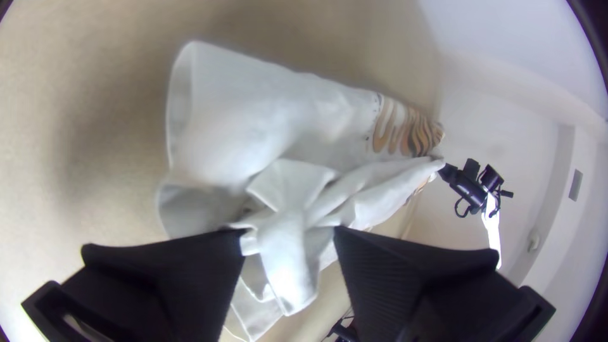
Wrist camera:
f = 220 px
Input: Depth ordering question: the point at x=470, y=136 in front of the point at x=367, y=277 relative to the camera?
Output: nope
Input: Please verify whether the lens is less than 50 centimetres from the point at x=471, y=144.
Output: nope
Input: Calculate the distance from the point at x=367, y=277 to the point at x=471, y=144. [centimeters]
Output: 118.2
